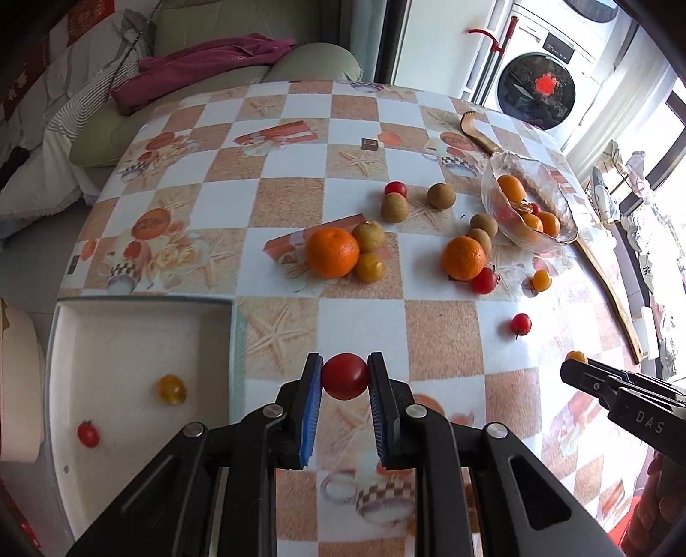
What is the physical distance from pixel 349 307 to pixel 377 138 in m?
0.220

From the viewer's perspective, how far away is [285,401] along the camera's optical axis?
3.43 inches

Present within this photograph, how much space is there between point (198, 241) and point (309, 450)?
0.206m

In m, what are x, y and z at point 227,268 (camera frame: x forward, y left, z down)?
(0.201, 0.097, -0.019)

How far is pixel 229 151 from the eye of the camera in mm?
258

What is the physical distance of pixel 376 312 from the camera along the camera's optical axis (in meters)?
0.198

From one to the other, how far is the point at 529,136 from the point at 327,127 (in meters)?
0.378

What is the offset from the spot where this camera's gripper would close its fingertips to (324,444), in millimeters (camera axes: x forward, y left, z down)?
(28, 14, 68)

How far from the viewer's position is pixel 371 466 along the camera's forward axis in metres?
0.154

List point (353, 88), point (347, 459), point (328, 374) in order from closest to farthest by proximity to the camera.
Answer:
point (328, 374) < point (347, 459) < point (353, 88)

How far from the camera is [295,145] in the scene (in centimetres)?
26.5

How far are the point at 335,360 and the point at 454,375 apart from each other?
117 mm

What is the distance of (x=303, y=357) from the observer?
0.593 ft

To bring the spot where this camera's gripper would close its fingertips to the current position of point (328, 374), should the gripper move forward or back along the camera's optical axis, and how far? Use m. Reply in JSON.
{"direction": "back", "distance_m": 0.021}

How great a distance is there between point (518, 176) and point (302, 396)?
13.42 inches

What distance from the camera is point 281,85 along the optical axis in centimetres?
31.1

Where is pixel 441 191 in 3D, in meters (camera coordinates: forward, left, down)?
(0.225, -0.090, -0.095)

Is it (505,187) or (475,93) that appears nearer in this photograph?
(505,187)

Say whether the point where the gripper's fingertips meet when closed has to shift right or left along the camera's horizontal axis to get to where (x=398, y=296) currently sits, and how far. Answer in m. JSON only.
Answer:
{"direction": "right", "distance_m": 0.041}

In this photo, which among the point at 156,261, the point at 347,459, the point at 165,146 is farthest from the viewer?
the point at 165,146

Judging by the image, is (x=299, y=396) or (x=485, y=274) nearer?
(x=299, y=396)

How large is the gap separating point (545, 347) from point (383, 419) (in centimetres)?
21.7

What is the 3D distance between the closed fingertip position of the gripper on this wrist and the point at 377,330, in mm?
67

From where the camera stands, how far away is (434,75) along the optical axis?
0.620m

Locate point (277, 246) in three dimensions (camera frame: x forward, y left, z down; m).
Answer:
(0.213, 0.057, -0.039)

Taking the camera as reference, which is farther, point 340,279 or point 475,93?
point 475,93

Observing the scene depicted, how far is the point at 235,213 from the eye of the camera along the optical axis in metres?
0.223
